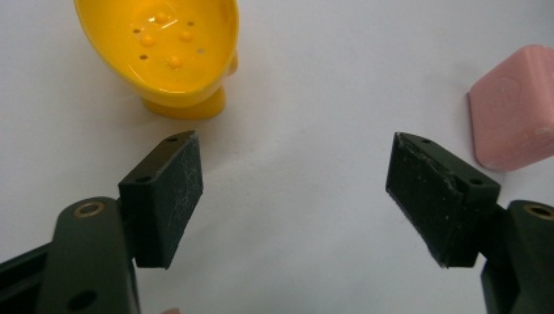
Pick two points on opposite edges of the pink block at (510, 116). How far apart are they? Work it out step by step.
Physical size ≈ 8.0 cm
Edge pixels: (510, 56), (510, 170)
Apparent size = 170 - 56 = 114 px
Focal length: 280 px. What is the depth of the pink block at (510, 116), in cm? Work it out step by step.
Distance = focal length × physical size / apparent size = 280 × 8.0 / 114 = 19.6 cm
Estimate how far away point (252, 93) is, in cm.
18.9
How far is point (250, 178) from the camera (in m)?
0.162
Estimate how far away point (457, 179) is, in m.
0.075
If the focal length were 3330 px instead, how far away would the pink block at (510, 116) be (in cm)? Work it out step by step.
Distance = focal length × physical size / apparent size = 3330 × 8.0 / 114 = 233.7 cm
